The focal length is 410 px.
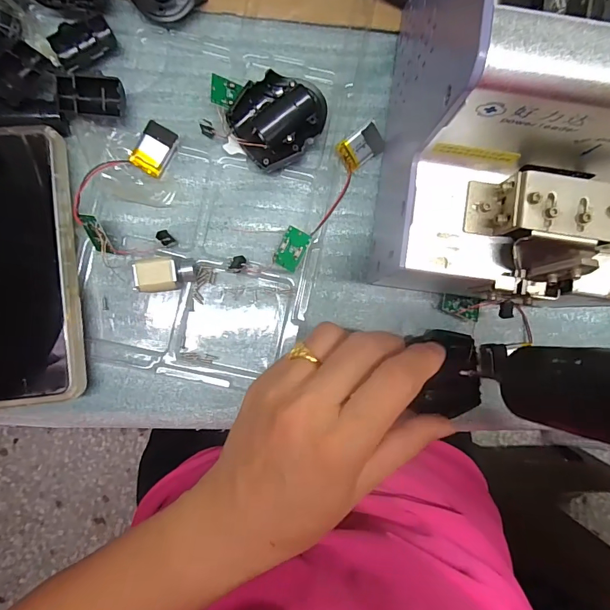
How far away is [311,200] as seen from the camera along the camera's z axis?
0.270 meters

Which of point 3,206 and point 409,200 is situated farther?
point 3,206

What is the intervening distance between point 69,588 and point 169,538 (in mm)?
76

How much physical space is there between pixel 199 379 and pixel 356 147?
182 mm

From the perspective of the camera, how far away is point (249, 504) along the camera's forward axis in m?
0.191

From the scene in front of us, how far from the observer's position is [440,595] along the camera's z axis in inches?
8.27

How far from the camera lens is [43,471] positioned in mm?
968

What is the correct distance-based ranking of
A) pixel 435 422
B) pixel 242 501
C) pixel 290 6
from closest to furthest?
pixel 242 501 → pixel 435 422 → pixel 290 6

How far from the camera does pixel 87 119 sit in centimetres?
25.3

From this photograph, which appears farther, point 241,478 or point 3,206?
point 3,206

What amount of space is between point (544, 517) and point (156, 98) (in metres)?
0.682

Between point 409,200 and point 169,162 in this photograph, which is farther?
point 169,162

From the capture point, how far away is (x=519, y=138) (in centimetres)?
19.1

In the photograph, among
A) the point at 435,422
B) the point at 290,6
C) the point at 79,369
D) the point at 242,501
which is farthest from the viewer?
the point at 290,6

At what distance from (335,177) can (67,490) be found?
105.7 cm

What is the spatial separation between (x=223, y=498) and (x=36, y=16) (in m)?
0.313

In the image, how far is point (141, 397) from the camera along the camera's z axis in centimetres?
26.2

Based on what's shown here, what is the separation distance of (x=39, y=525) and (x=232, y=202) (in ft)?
3.598

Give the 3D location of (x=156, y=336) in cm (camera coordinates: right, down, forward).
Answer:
(-9.6, 2.0, 26.2)

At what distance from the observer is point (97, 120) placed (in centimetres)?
25.5

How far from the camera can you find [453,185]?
0.195 metres

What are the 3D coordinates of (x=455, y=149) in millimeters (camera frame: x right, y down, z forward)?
(68, -70, 184)

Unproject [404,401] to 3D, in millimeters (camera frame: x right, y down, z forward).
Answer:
(45, 43, 182)
